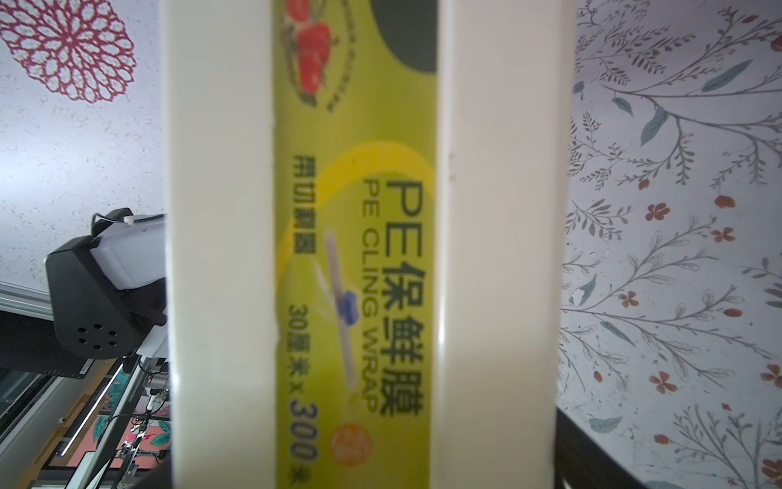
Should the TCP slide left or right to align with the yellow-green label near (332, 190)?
Left
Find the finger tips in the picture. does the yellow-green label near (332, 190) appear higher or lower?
Higher
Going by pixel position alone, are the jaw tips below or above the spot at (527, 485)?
Above
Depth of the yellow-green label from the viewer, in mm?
53mm
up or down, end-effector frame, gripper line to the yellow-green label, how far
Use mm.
Up 72mm
